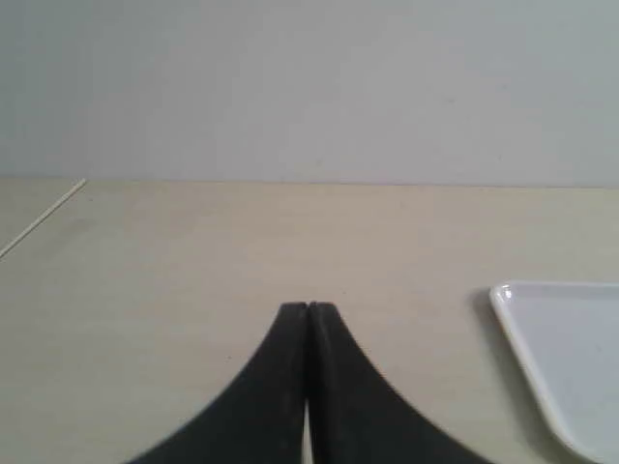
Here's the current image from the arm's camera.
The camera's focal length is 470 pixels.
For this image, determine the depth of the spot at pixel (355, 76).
About 597 millimetres

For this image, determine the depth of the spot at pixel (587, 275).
About 479 millimetres

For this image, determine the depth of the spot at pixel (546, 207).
About 608 millimetres

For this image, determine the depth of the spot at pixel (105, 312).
About 438 millimetres

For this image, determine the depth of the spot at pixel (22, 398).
About 353 millimetres

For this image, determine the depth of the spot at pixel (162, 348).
About 397 millimetres

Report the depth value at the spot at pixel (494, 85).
About 591 millimetres

